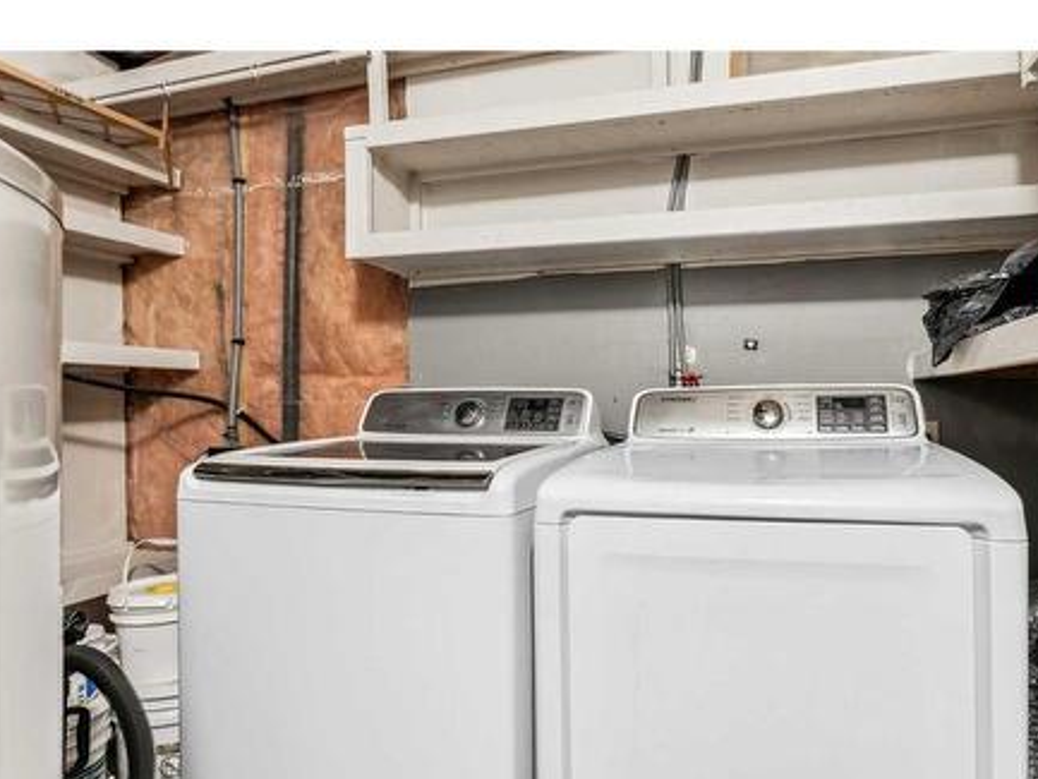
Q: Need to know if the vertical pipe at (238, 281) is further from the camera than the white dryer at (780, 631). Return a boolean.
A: true
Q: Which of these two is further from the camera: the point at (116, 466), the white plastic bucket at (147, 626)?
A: the point at (116, 466)
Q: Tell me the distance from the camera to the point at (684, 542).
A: approx. 127 cm
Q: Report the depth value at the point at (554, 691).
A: approx. 133 cm
